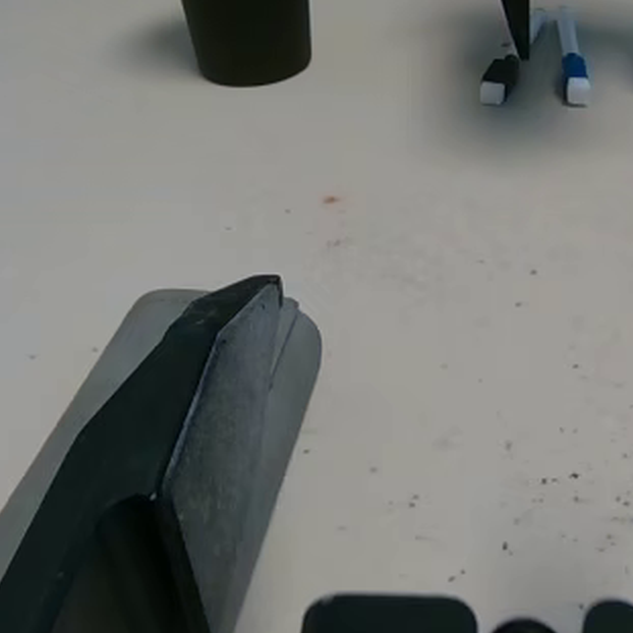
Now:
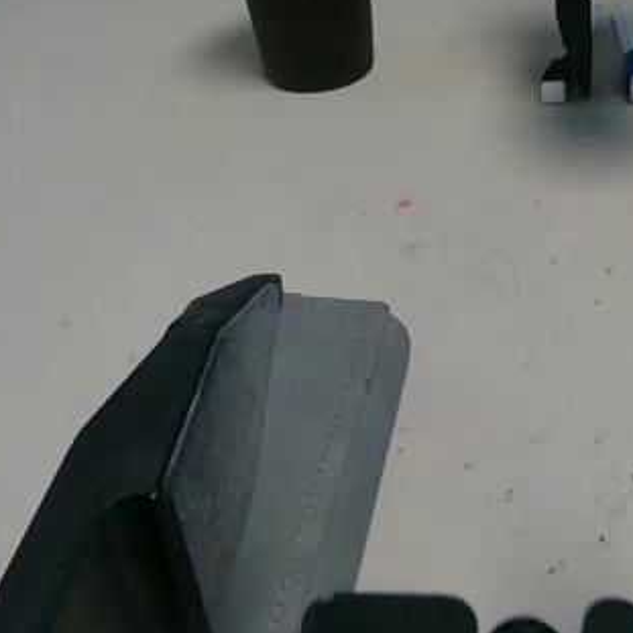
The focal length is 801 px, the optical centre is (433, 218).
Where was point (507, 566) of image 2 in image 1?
[408, 574]
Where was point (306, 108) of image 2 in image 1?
[238, 103]
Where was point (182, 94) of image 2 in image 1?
[112, 85]
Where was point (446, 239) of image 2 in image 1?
[371, 237]
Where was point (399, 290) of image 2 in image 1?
[317, 287]
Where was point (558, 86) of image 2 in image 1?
[498, 88]
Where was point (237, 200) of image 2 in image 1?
[159, 194]
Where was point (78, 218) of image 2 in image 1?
out of view
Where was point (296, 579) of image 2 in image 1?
hidden
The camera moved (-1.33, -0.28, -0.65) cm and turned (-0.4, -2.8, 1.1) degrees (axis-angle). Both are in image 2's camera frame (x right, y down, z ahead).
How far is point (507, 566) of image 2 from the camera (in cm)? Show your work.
In image 1: (408, 574)
Lens distortion: small
Without the rotation = (408, 574) rotated by (0.4, 2.8, -1.1) degrees = (454, 567)
Disparity in x = 454 - 507 = -53 px
Pixels from centre = 454 - 433 = 21 px
Depth = (focal length * move right - pixels from centre * move ahead) / disparity = (801 * (-1.33) - 21 * (-0.65)) / (-53) = (-1065.33 - (-13.65)) / (-53) = -1051.68 / (-53) = 19.8 cm
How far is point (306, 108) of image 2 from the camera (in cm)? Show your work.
In image 1: (238, 103)
Lens distortion: small
Without the rotation = (238, 103) rotated by (0.4, 2.8, -1.1) degrees = (277, 102)
Disparity in x = 277 - 306 = -29 px
Pixels from centre = 277 - 433 = -156 px
Depth = (focal length * move right - pixels from centre * move ahead) / disparity = (801 * (-1.33) - (-156) * (-0.65)) / (-29) = (-1065.33 - 101.4) / (-29) = -1166.73 / (-29) = 40.2 cm
